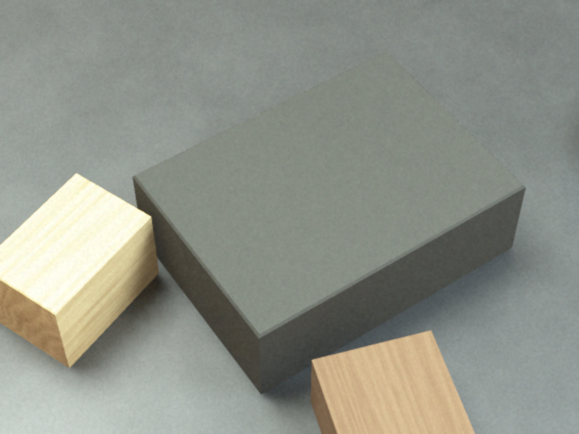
The block near (74, 268) to the box near (327, 216), how far (cm)? Tell me briefly. Straight line: 8.5 cm.
Point (541, 222) to point (1, 376), how far (cm)? Tell me briefly. Straight line: 20.2 cm.
Point (466, 263) to point (9, 139), how far (cm)? Tell me briefly. Straight line: 18.4 cm.
Point (352, 106) to point (313, 287), how far (cm)? Tell me briefly. Straight line: 8.1 cm.
which is deeper the block near (74, 268) or point (9, 139)
Tell me briefly. Point (9, 139) is further.
